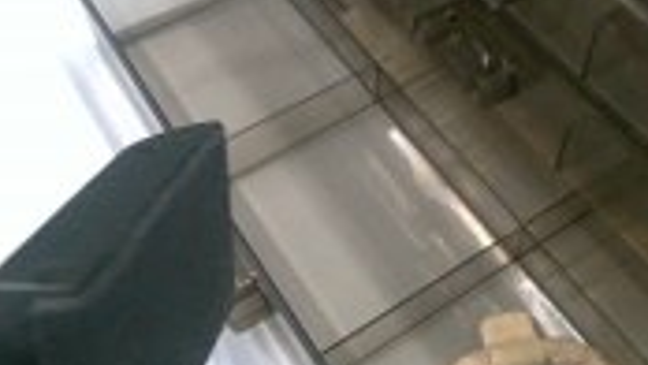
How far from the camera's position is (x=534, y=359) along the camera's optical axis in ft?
0.68

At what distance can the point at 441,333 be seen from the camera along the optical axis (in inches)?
8.57

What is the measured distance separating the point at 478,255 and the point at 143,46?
5.71 inches

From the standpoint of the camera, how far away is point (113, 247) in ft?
0.24

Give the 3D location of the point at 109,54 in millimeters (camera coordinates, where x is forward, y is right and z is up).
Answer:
(275, -69, 43)

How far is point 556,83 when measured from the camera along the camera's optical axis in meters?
0.18

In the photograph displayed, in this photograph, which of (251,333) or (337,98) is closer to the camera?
(251,333)

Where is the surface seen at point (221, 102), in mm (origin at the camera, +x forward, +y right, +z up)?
(270, -33, 27)

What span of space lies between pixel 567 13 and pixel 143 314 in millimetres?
127

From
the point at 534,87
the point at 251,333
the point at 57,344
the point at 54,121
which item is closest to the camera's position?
the point at 57,344

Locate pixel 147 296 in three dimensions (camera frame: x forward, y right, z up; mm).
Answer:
(76, -15, -10)

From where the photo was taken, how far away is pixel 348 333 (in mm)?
220

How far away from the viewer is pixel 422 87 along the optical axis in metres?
0.26

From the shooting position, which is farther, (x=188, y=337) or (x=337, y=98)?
(x=337, y=98)

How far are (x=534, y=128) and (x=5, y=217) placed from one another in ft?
0.51

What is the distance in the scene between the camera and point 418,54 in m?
0.27

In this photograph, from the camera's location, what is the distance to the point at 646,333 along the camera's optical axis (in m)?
0.21

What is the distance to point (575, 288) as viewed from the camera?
0.22m

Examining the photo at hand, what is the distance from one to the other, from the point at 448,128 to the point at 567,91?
73mm

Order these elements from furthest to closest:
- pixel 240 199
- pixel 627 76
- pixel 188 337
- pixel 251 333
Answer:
pixel 240 199 → pixel 251 333 → pixel 627 76 → pixel 188 337

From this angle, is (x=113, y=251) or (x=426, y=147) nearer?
(x=113, y=251)

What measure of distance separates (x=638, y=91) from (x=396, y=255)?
92mm

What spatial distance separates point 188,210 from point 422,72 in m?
0.19
